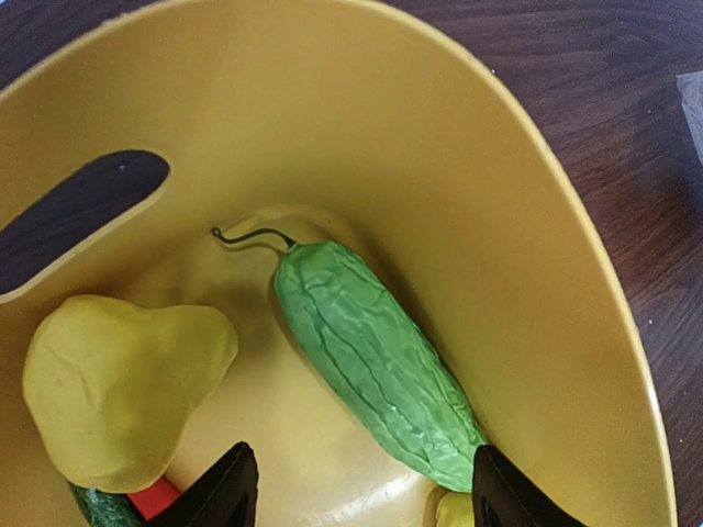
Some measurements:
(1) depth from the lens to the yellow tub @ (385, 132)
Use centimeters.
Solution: 7.8cm or so.
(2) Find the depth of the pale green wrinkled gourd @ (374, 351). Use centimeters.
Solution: Depth: 12.4cm.
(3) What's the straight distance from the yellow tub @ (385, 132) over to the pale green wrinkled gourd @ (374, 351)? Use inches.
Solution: The distance is about 2.9in.
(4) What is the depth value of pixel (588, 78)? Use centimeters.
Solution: Approximately 19.8cm.
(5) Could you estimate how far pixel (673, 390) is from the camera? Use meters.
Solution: 0.199m.
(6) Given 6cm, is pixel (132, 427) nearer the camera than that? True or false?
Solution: False
